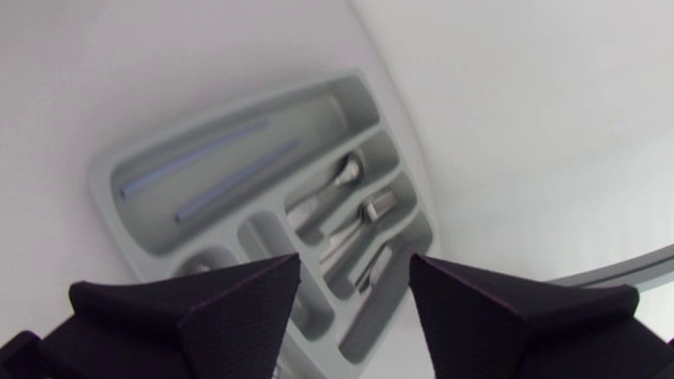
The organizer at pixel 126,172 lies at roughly 18.9 cm from the camera.
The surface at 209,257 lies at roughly 21.5 cm from the camera.
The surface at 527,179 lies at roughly 58.7 cm from the camera.
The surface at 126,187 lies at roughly 18.5 cm from the camera.
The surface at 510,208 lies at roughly 63.7 cm from the camera.
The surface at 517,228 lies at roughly 65.0 cm from the camera.
